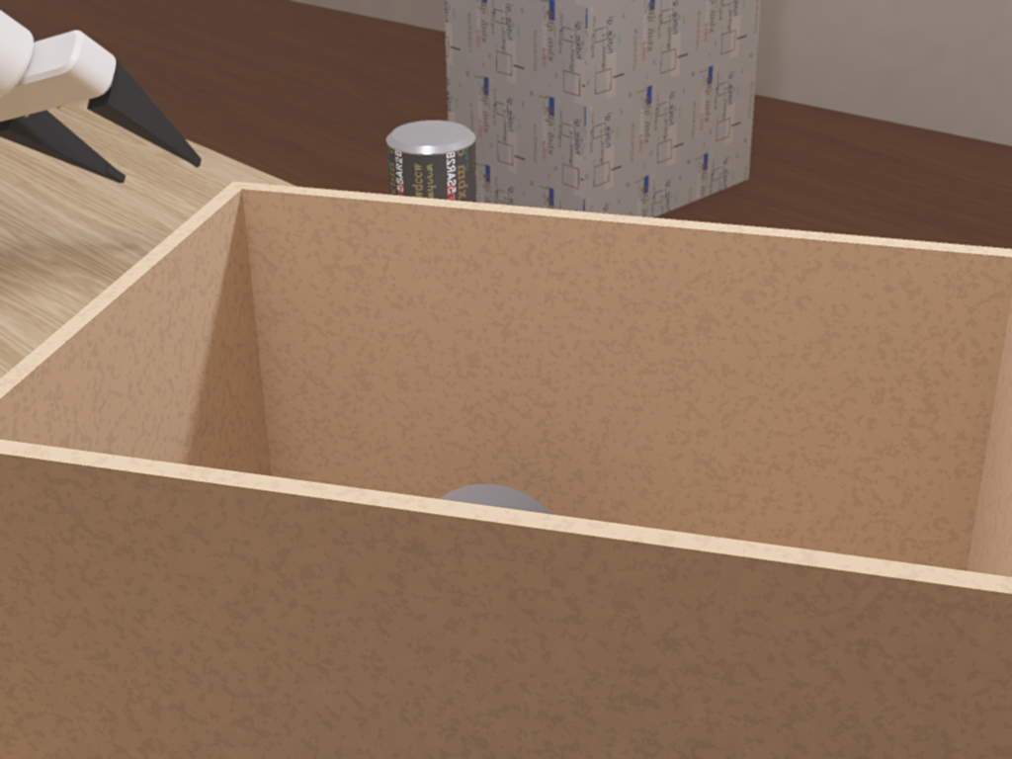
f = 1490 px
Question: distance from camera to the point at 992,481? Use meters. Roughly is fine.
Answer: 0.64 metres

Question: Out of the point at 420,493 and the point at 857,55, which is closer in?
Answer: the point at 420,493

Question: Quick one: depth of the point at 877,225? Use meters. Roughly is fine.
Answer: 3.00 metres

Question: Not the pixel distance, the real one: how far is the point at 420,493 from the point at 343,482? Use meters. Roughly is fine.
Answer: 0.04 metres

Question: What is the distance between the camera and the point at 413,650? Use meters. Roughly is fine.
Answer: 0.50 metres

